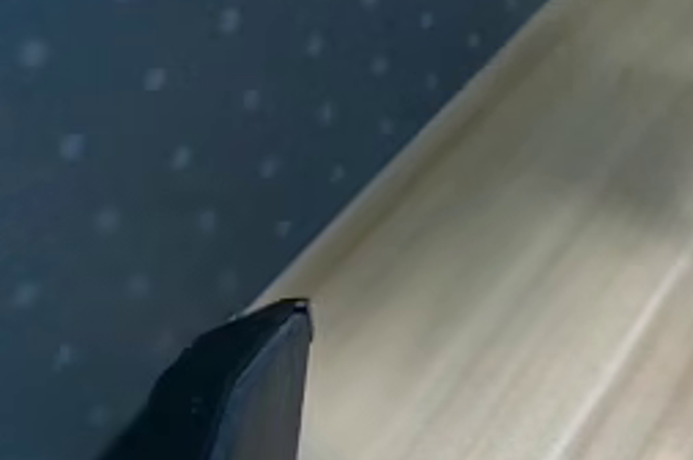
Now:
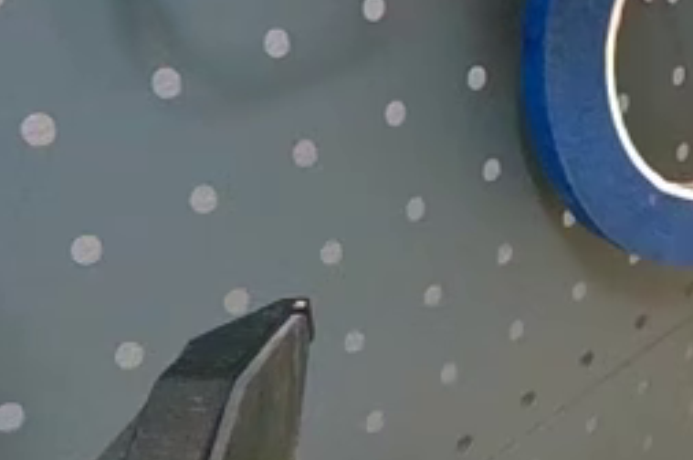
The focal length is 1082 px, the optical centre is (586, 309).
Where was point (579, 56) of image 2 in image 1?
out of view
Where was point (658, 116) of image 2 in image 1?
out of view
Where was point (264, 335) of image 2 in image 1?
on the gripper
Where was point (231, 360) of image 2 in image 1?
on the gripper
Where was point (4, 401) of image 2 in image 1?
out of view
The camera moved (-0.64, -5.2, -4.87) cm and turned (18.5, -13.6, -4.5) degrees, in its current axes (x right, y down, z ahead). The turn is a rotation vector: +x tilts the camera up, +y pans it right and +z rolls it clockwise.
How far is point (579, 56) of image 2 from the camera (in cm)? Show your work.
Match in image 1: out of view, so can't triangulate
Estimated depth ≈ 25.2 cm
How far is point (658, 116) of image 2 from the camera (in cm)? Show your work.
Match in image 1: out of view, so can't triangulate
Estimated depth ≈ 31.0 cm
